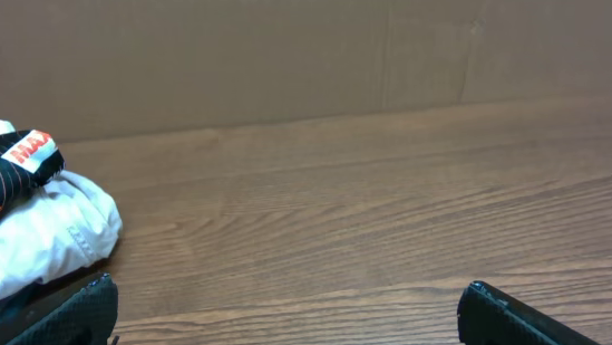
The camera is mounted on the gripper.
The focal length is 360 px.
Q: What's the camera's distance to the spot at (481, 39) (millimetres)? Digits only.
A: 597
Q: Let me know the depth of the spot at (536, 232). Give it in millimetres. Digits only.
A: 361
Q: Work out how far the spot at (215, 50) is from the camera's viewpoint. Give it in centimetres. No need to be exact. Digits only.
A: 55
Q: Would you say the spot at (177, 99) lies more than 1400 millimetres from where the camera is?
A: no
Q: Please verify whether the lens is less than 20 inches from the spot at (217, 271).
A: yes
